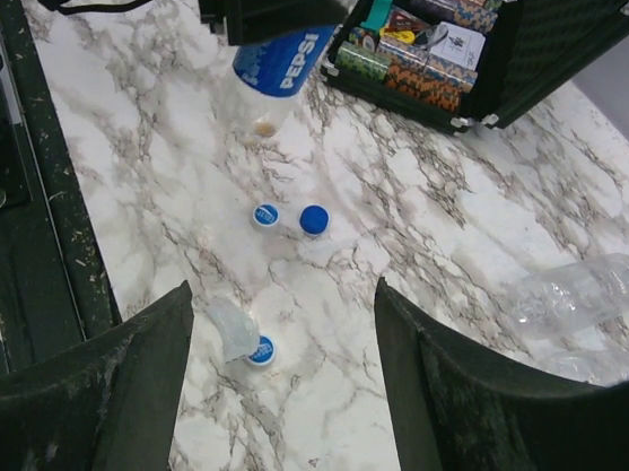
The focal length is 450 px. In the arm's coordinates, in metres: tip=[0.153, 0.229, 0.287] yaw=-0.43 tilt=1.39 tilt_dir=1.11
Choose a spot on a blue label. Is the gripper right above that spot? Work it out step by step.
Blue label: pixel (273, 67)
Spot straight below the gripper: (245, 417)
Error right in the picture ~ 0.002 m
Error up in the picture ~ 0.232 m
Picture right, in the arm's axes = (cos(yaw), sin(yaw)) = (cos(-0.43), sin(-0.43)) = (0.909, -0.417)
Picture up, in the arm's axes = (-sin(yaw), cos(yaw)) = (0.417, 0.909)
Move = error right * picture right + error up * picture up = 0.002 * (0.909, -0.417) + 0.232 * (0.417, 0.909) = (0.099, 0.210) m
New position = tip + move = (0.153, 0.229) + (0.099, 0.210) = (0.252, 0.439) m
Distance to move = sqrt(0.099**2 + 0.210**2) = 0.232 m
Lined up (within 0.02 m)? 0.232 >= 0.02, so no
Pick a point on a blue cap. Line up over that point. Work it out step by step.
Blue cap: pixel (314, 218)
Spot straight below the gripper: (245, 417)
Error right in the picture ~ 0.062 m
Error up in the picture ~ 0.198 m
Picture right, in the arm's axes = (cos(yaw), sin(yaw)) = (cos(-0.43), sin(-0.43)) = (0.909, -0.417)
Picture up, in the arm's axes = (-sin(yaw), cos(yaw)) = (0.417, 0.909)
Move = error right * picture right + error up * picture up = 0.062 * (0.909, -0.417) + 0.198 * (0.417, 0.909) = (0.139, 0.154) m
New position = tip + move = (0.153, 0.229) + (0.139, 0.154) = (0.292, 0.383) m
Distance to move = sqrt(0.139**2 + 0.154**2) = 0.207 m
Lined up to begin with (within 0.02 m)? 0.207 >= 0.02, so no
